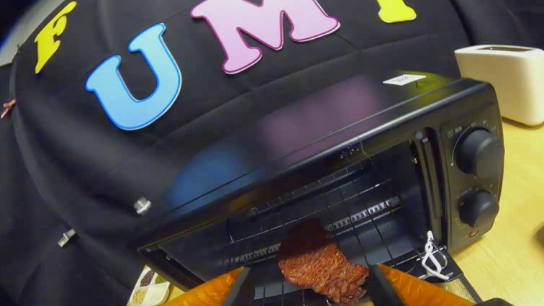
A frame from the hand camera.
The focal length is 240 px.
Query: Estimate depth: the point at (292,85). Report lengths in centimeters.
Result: 64.4 centimeters.
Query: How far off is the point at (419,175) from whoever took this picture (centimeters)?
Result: 13.4 centimeters.
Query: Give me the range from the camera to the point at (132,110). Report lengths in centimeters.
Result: 63.8 centimeters.
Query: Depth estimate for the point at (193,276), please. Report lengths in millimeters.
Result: 199 millimeters.
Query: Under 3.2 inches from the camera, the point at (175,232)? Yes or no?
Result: No.
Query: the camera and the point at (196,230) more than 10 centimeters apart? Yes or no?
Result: Yes.
